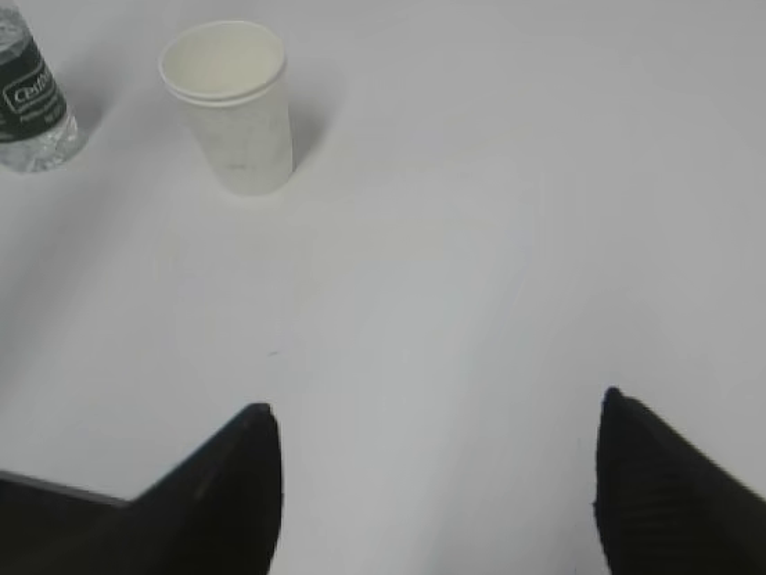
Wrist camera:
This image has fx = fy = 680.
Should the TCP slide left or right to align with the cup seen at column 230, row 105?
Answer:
left
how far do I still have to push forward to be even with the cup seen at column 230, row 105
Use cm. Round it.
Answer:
31
